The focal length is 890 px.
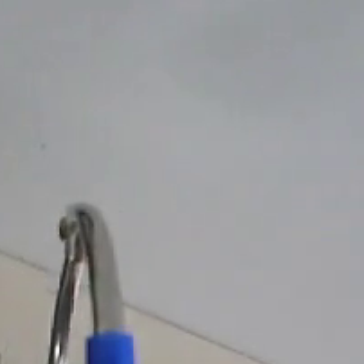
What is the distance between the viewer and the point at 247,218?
0.572 metres

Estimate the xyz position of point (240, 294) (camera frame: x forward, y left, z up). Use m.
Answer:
(0.636, -0.042, -0.081)

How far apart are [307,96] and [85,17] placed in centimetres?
12.6

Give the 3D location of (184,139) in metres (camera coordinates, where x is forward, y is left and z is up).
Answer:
(0.526, -0.001, 0.025)

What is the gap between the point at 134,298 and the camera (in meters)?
0.658

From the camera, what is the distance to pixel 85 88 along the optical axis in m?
0.505

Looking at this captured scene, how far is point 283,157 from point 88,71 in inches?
4.92

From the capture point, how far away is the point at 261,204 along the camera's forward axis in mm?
560

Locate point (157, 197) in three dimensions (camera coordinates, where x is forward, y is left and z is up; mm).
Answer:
(567, 16, -10)

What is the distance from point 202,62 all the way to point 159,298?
0.230 metres

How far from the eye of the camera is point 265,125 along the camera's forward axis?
0.509 meters

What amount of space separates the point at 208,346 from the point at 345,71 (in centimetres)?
28.6

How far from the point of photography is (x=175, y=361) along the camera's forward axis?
2.166 feet

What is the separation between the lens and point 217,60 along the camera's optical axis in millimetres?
478

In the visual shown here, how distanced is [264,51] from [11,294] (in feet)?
0.873

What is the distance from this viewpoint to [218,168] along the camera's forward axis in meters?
0.540

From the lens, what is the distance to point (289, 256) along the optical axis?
1.954 ft

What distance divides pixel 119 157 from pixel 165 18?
0.363 ft
